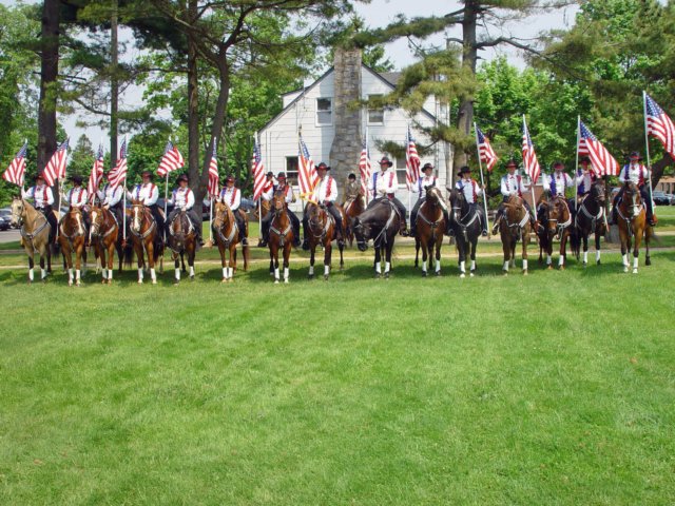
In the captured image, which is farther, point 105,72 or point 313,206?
point 105,72

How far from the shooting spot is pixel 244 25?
27.8 metres

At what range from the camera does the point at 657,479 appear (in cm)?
782

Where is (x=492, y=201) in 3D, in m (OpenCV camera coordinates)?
(9.81, -3.25, 48.38)

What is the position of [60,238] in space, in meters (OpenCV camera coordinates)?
(-7.69, -0.40, 21.16)

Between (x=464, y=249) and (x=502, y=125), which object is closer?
(x=464, y=249)

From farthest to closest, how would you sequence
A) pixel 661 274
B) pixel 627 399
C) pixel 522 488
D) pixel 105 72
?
pixel 105 72, pixel 661 274, pixel 627 399, pixel 522 488

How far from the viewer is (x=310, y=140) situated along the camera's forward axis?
46.7m

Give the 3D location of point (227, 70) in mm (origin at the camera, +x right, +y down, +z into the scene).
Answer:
(-3965, -6583, 27406)

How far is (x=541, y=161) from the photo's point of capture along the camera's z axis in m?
52.0

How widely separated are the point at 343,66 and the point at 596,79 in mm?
17035

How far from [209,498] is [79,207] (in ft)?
49.6

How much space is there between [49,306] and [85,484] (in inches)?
366

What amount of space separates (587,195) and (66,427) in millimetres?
15176

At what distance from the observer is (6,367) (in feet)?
39.5

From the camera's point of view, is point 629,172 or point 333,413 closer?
point 333,413

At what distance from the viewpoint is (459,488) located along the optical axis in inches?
309

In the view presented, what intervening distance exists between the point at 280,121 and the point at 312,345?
3631 cm

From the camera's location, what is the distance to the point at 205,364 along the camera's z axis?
12.0 meters

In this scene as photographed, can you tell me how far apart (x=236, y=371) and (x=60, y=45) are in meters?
21.3

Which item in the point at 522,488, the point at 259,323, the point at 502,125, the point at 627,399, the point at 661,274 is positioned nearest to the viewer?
the point at 522,488

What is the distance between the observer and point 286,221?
20234 millimetres

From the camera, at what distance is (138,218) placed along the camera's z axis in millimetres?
20609
